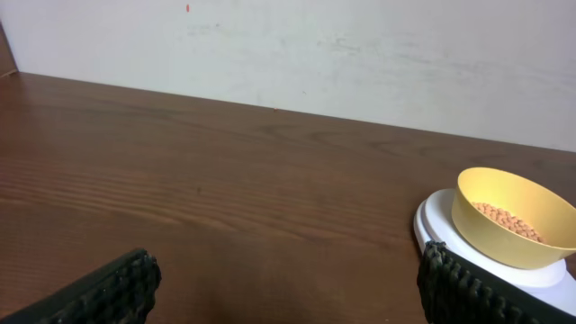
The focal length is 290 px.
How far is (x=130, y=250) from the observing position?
0.276 m

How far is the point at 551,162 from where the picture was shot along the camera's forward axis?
587 mm

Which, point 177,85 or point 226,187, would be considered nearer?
point 226,187

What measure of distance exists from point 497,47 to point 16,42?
2.955 ft

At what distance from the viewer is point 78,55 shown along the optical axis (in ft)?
1.840

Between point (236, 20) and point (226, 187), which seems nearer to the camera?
point (226, 187)

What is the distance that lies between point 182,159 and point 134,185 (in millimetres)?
76

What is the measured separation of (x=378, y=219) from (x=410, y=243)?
4.6 cm

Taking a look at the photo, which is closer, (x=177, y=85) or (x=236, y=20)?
(x=236, y=20)

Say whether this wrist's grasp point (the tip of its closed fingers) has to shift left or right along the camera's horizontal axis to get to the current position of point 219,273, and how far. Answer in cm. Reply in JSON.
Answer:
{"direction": "left", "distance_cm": 6.5}

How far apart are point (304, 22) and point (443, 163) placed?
13.81 inches

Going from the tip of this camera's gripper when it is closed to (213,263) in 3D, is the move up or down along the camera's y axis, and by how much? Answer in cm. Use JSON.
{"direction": "down", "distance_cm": 6.2}

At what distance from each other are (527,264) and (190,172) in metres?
0.382

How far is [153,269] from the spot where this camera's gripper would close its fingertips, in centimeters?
4.5

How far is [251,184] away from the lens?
0.388m

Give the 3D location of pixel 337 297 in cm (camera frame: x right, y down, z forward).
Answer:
(4.3, 12.3, 26.7)

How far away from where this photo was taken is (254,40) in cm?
53.7

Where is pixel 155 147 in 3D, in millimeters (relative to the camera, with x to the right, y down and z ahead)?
(-200, -23, 429)

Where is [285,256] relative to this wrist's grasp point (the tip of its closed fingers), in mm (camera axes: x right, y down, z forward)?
(-4, 62, 201)

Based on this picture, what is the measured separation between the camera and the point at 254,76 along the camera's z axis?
57.3 cm

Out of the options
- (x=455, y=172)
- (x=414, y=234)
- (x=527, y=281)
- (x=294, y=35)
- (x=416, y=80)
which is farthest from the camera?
(x=416, y=80)

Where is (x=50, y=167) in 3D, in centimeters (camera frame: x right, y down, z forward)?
(-29.7, 0.6, 35.7)

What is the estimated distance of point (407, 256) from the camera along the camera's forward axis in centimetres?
32.0

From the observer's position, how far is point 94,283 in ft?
0.222

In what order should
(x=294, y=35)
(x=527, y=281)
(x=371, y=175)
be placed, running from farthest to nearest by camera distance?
1. (x=294, y=35)
2. (x=371, y=175)
3. (x=527, y=281)

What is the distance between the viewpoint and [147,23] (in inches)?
20.74

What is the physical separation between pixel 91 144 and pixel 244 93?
287 millimetres
